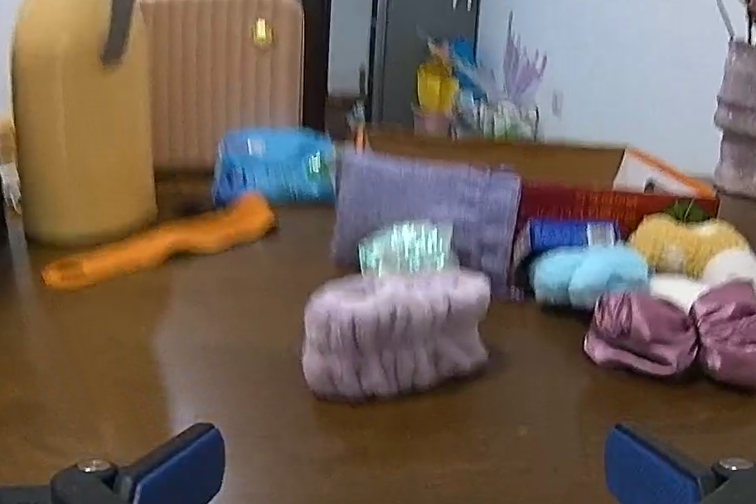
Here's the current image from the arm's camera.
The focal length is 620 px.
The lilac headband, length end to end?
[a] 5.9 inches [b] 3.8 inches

[b] 3.8 inches

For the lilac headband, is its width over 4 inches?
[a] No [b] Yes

[a] No

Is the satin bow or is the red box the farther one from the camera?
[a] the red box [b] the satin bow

[a] the red box

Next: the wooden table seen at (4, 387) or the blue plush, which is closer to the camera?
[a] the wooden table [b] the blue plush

[a] the wooden table

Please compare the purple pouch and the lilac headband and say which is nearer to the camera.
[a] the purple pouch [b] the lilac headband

[b] the lilac headband

